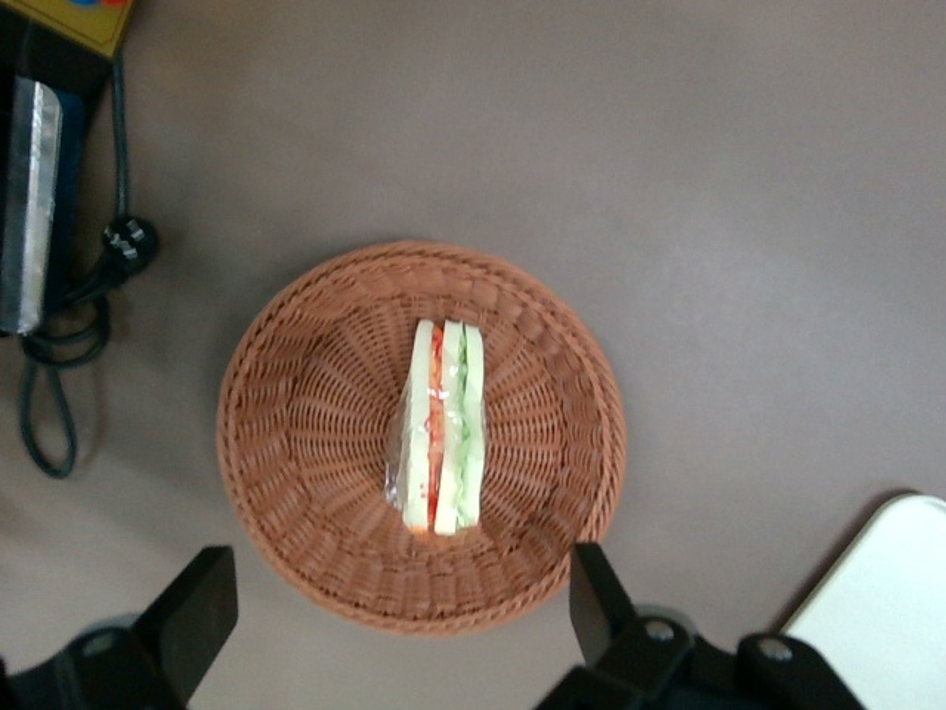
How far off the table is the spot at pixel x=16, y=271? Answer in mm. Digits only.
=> 101
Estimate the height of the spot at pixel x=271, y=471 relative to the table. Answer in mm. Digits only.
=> 27
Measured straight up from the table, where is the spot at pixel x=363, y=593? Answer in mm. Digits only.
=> 40
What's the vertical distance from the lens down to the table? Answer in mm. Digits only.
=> 440
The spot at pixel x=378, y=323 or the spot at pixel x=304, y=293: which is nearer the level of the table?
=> spot at pixel x=378, y=323
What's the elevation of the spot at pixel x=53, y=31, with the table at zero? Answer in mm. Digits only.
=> 70
